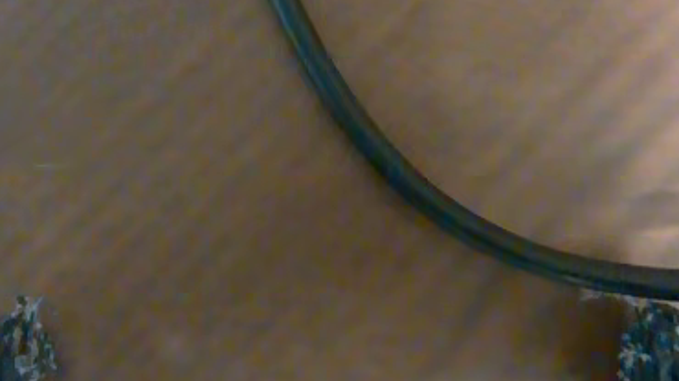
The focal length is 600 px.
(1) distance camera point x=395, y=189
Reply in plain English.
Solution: From where the picture was taken, point x=395, y=189 is about 98 millimetres away.
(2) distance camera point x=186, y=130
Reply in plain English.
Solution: From where the picture was taken, point x=186, y=130 is about 97 millimetres away.
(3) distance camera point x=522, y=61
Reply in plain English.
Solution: From where the picture was taken, point x=522, y=61 is about 97 millimetres away.
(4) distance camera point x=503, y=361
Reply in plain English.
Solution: From where the picture was taken, point x=503, y=361 is about 100 millimetres away.
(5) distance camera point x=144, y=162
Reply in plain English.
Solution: From where the picture was taken, point x=144, y=162 is about 97 millimetres away.
